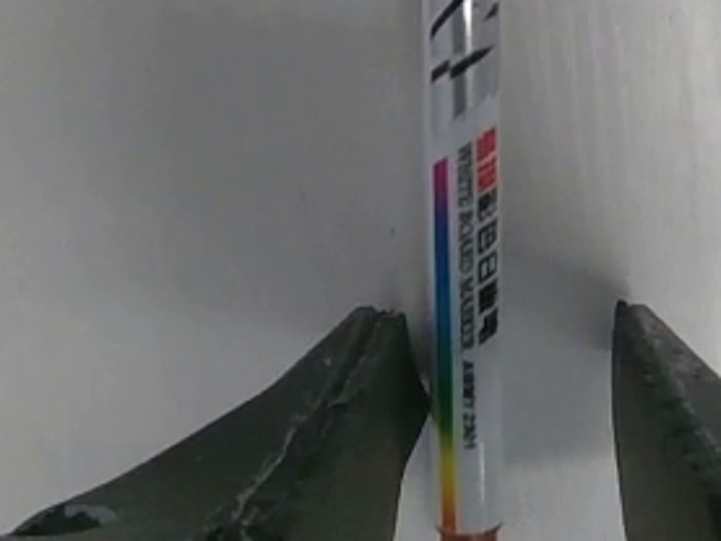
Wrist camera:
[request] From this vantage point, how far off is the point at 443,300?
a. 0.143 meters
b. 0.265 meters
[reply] a
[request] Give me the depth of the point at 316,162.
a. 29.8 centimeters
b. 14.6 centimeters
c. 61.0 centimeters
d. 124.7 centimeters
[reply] b
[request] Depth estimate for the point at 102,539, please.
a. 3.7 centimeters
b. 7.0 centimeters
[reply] b
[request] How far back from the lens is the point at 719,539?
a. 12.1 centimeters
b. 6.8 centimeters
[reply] b
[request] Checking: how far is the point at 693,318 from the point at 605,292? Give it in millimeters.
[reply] 14 millimeters.
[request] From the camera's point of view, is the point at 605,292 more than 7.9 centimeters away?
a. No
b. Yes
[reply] b
